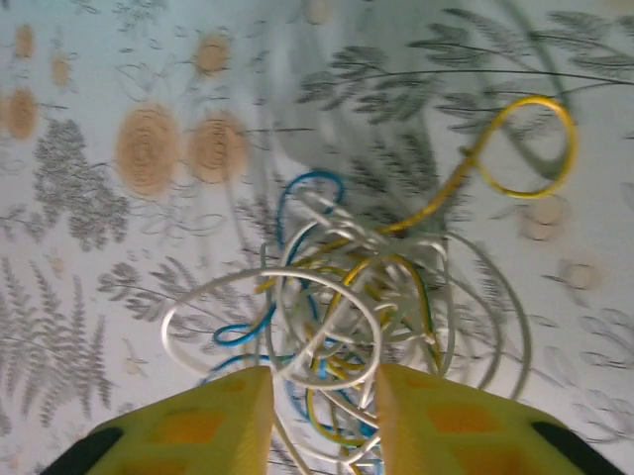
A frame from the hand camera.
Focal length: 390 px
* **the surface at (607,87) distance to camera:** 9.9 centimetres.
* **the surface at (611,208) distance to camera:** 10.0 centimetres.
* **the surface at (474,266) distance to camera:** 11.6 centimetres.
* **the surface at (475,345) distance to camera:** 11.7 centimetres.
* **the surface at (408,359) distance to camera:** 12.6 centimetres.
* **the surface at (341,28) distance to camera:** 13.0 centimetres.
